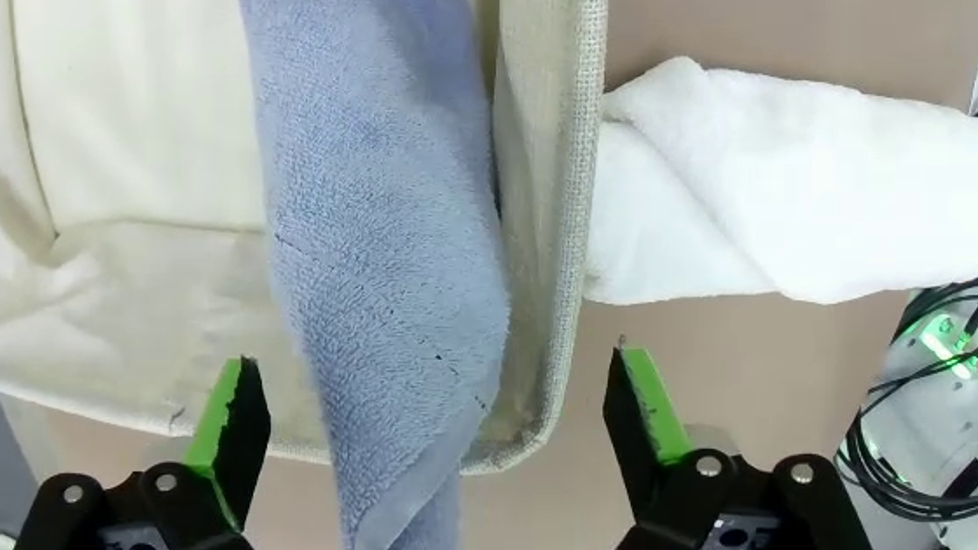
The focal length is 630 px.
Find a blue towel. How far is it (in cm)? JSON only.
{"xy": [378, 212], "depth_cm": 16.4}
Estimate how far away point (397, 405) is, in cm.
13.9
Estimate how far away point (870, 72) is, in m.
0.268
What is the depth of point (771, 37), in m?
0.266
